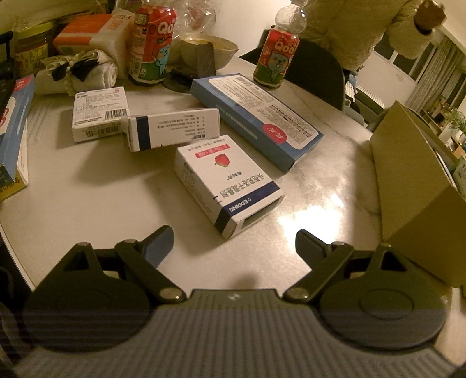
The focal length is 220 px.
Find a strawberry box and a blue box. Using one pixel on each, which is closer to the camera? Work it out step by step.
Strawberry box: at (235, 193), depth ≈ 16.8 cm
Blue box: at (274, 129), depth ≈ 25.4 cm
Compare the depths: 16.8 < 25.4
Closer: strawberry box
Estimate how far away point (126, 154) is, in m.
0.196
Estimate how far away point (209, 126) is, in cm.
19.5
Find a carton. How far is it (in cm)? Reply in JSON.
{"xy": [157, 130], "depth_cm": 16.9}
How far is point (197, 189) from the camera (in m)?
0.173
